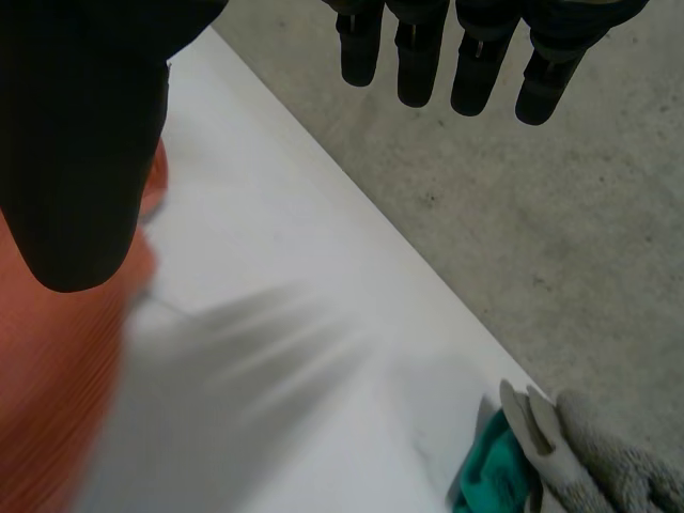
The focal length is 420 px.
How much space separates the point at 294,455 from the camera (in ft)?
0.76

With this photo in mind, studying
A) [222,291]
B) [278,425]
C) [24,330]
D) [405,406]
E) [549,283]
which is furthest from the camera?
[549,283]

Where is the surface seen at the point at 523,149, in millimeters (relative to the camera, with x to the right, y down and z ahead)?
(269, -151, 611)

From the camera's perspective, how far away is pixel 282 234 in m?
0.40

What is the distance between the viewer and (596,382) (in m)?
0.60

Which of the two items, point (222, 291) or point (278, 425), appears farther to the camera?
point (222, 291)

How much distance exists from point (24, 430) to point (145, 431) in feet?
0.15

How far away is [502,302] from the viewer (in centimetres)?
64.6

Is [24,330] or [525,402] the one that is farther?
[525,402]

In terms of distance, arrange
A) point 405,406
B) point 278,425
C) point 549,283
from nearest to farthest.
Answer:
1. point 278,425
2. point 405,406
3. point 549,283

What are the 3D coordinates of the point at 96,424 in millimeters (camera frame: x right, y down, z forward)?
(-101, 72, 174)

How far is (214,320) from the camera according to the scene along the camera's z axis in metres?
0.26

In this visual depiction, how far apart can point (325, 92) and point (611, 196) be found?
47.5cm

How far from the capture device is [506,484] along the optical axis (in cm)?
26.9

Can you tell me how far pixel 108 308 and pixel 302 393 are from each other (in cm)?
12.6

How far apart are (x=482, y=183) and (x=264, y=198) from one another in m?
0.37

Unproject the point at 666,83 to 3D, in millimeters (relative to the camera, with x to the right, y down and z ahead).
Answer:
(418, -215, 531)

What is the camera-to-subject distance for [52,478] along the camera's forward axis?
152 millimetres

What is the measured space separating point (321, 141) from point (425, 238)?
254 mm

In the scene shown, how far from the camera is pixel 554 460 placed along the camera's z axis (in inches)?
9.77

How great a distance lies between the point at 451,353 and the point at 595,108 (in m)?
0.39

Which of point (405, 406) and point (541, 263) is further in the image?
point (541, 263)

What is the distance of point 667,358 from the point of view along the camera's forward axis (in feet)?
1.84
